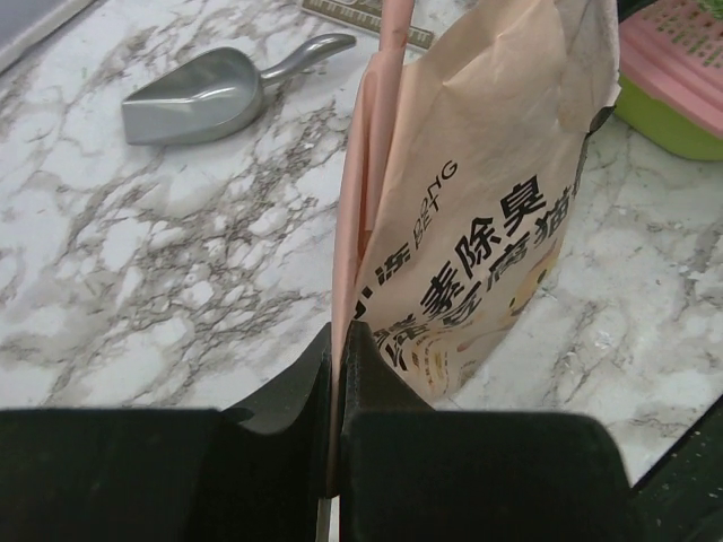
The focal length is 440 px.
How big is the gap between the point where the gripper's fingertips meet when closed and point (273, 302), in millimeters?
257

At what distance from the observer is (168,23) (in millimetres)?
477

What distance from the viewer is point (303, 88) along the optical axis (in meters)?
0.44

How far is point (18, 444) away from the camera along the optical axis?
0.104 ft

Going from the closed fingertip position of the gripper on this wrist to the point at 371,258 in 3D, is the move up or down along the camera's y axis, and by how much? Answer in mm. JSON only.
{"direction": "up", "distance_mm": 24}

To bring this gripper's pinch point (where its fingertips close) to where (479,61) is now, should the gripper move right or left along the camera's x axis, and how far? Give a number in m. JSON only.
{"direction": "right", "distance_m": 0.041}

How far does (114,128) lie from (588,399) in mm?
515

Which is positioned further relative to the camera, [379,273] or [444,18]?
[444,18]

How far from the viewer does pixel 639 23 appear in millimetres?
311

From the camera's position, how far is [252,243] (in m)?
0.41

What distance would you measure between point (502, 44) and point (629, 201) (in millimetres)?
313

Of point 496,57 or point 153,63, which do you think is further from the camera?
point 153,63

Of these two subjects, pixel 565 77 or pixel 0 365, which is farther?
pixel 0 365

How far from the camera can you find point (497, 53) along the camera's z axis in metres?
0.13

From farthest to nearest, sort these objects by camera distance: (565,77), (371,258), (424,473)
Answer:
1. (565,77)
2. (371,258)
3. (424,473)

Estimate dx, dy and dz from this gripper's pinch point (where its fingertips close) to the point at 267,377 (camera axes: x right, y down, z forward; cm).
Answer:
(-7.8, 6.8, 23.2)

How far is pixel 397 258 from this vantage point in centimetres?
14.1

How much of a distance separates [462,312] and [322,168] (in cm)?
27.3

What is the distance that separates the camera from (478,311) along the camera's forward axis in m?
0.19

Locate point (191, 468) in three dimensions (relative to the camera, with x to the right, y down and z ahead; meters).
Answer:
(-0.012, 0.013, 0.031)

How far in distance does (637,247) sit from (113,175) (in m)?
0.50

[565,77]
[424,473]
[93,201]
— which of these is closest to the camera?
[424,473]

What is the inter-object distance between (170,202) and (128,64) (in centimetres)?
17.4

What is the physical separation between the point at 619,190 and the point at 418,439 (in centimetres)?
42.5

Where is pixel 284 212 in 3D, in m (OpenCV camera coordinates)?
(-0.076, -0.060, 0.413)

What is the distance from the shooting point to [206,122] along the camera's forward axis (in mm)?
431

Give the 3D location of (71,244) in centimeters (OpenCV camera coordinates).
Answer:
(-28.8, -3.2, 42.9)
